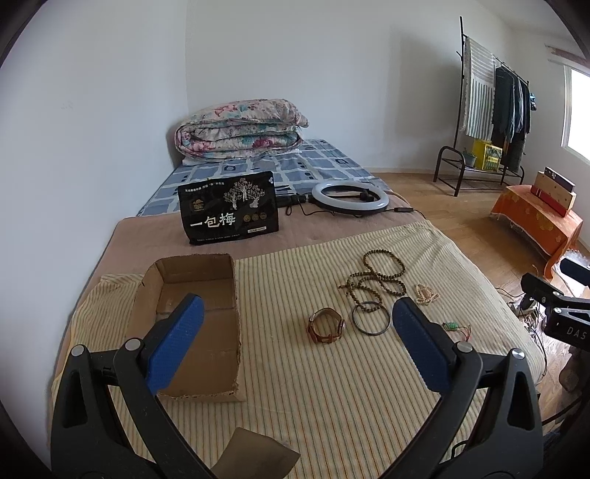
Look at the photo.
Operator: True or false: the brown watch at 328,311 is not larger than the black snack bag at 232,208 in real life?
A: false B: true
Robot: B
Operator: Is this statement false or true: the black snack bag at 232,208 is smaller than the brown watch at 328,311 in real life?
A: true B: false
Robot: B
